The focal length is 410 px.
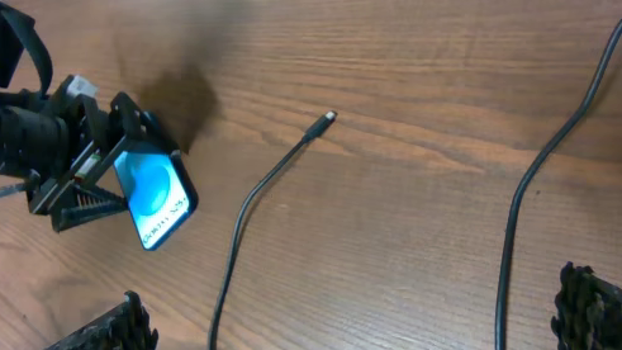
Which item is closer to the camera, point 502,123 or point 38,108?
point 502,123

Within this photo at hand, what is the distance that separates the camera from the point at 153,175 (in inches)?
16.91

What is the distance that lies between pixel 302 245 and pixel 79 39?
531 millimetres

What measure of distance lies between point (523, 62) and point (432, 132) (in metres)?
0.082

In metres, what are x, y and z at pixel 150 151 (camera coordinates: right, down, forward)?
(-0.150, -0.022, 0.397)

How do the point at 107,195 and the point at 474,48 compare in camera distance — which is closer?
the point at 474,48

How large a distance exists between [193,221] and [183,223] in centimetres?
1.4

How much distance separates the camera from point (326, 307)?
0.315m

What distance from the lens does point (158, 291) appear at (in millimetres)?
412

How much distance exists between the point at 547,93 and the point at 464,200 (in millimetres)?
95

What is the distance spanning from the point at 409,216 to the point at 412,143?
0.057 meters

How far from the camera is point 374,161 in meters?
0.329

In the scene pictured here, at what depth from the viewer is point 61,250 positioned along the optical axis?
0.514 meters

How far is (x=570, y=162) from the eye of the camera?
255mm

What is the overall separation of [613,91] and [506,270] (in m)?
0.136

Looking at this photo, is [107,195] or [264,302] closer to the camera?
[264,302]

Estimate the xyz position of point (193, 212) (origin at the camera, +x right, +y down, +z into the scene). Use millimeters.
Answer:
(-116, 37, 417)

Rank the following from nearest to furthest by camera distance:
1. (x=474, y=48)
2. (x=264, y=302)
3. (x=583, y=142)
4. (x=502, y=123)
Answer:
(x=583, y=142)
(x=502, y=123)
(x=474, y=48)
(x=264, y=302)

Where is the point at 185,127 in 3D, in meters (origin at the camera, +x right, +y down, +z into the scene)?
(-0.136, -0.052, 0.460)

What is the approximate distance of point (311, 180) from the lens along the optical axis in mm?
355

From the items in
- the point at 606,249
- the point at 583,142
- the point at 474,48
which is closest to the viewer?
the point at 606,249

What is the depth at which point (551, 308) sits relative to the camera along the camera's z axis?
238mm

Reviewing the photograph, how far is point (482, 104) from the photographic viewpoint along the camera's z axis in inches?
11.63
